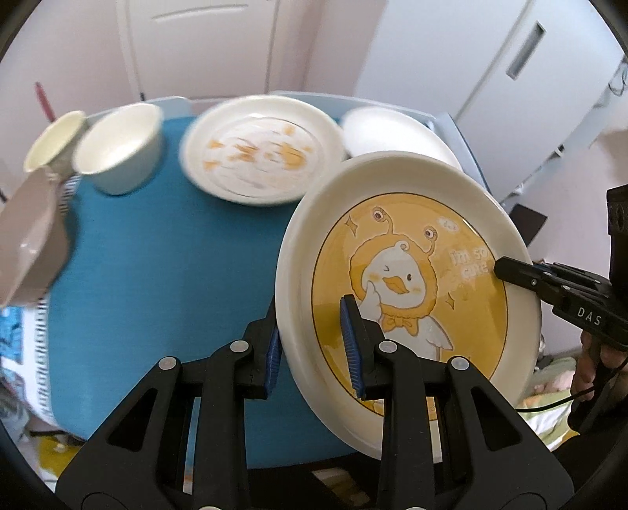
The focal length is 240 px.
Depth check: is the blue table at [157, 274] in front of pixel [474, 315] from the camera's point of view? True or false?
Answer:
False.
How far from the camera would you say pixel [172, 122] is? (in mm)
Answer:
From the lens, pixel [172, 122] is about 282 mm away.
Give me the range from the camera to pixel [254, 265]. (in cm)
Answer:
Along the camera's viewing axis, pixel [254, 265] is 22.8 cm out.
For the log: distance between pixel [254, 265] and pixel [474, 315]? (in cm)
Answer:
The segment joining pixel [254, 265] and pixel [474, 315] has a length of 20.2 cm.
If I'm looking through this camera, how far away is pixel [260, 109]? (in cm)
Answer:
Pixel [260, 109] appears at a camera distance of 28.4 cm.
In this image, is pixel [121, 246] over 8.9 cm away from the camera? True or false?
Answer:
True.
